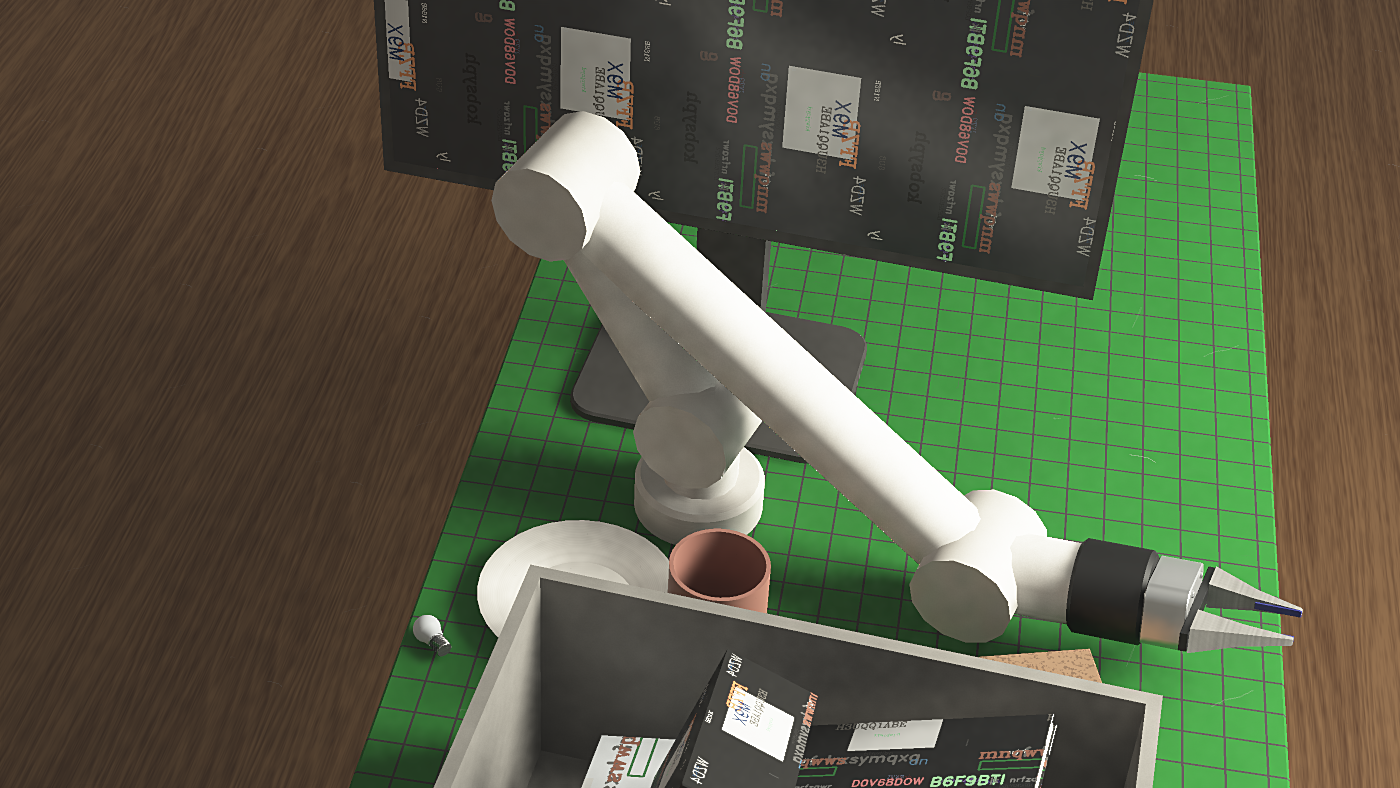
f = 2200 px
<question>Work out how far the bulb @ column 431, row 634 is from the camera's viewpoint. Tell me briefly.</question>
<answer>It's about 5.1 ft away.</answer>
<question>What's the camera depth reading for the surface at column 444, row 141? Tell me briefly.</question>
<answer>Looks like 5.6 ft.</answer>
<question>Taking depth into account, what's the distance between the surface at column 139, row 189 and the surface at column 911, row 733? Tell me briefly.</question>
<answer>I get 7.6 ft.</answer>
